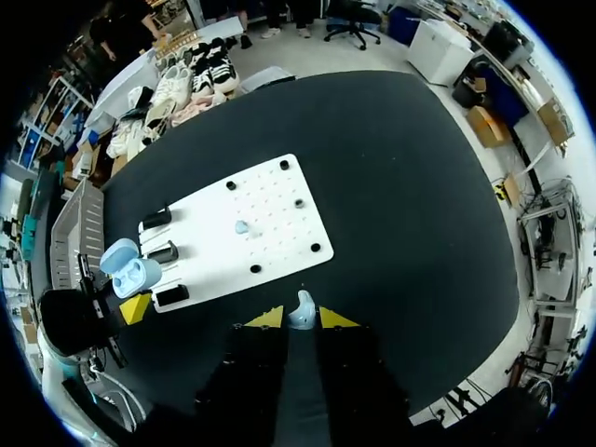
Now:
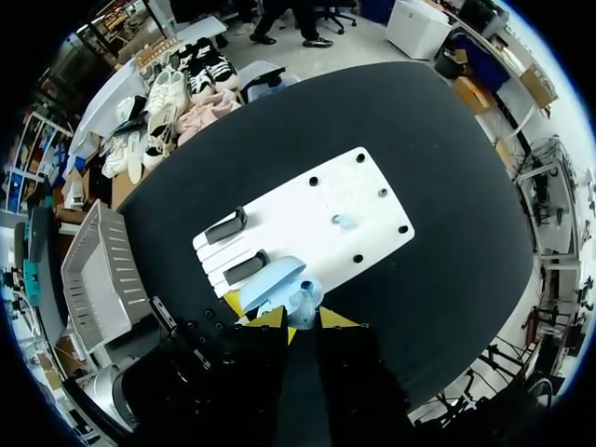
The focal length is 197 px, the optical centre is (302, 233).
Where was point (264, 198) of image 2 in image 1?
[191, 196]
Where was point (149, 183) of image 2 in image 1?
[125, 171]
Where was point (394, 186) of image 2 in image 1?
[318, 198]
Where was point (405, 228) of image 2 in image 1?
[318, 246]
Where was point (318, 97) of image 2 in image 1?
[271, 103]
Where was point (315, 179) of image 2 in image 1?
[231, 183]
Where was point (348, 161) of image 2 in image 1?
[273, 168]
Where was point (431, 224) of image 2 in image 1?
[359, 247]
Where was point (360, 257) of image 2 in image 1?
[258, 268]
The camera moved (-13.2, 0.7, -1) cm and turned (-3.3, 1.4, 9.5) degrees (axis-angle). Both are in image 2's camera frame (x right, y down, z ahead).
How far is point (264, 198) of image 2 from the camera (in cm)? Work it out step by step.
Same point in image 1: (191, 196)
Lens distortion: too large to triangulate
Estimated depth ≈ 26.9 cm
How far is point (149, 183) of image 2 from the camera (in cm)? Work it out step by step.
Same point in image 1: (125, 171)
Lens distortion: too large to triangulate
Estimated depth ≈ 28.9 cm
